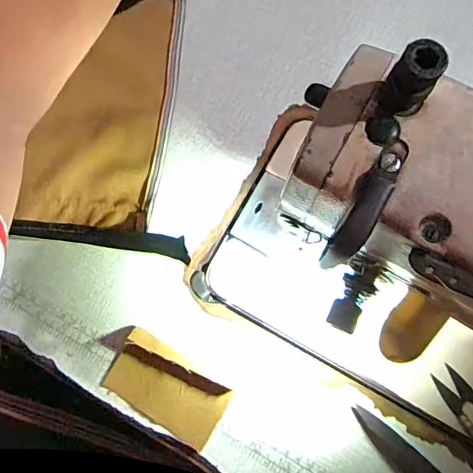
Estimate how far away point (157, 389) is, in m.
0.359
